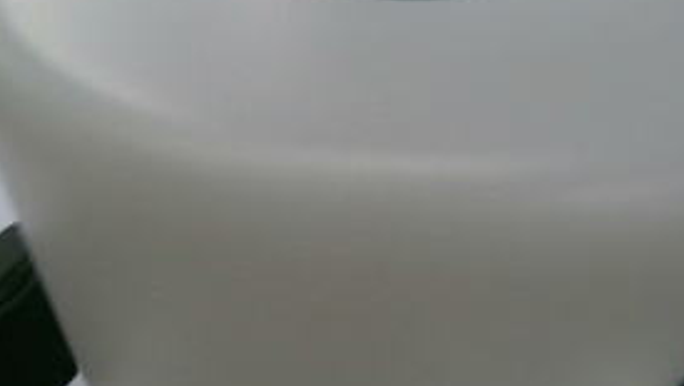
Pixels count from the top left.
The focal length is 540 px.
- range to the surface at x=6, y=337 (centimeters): 6.4
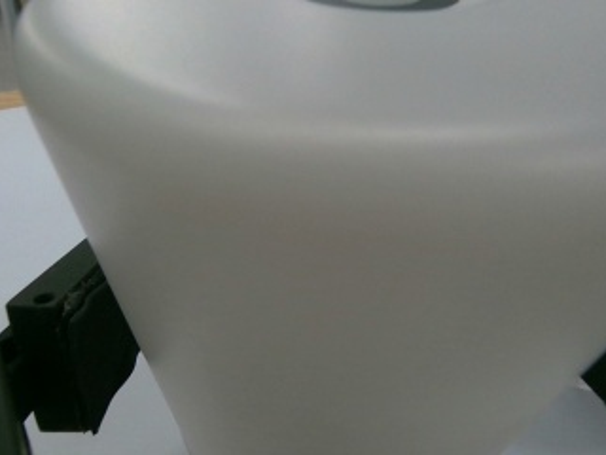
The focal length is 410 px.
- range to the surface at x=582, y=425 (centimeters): 17.2
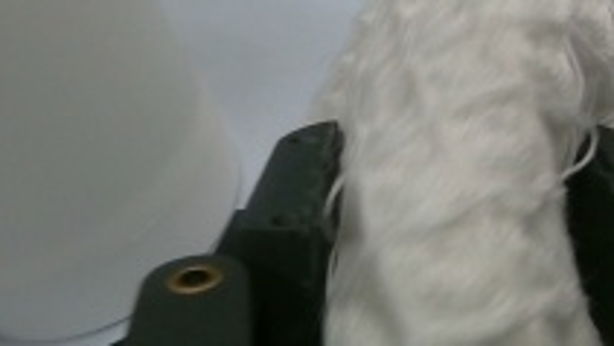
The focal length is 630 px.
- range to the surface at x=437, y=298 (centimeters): 6.4
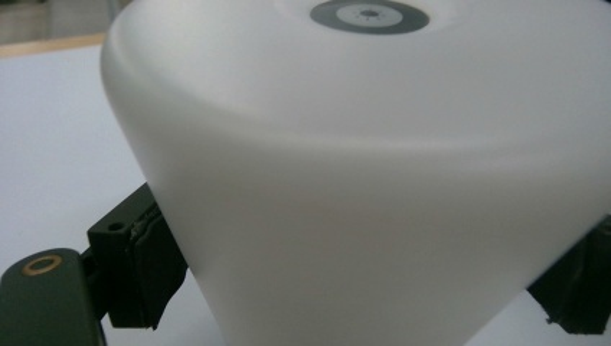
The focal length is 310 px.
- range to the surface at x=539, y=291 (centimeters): 7.9
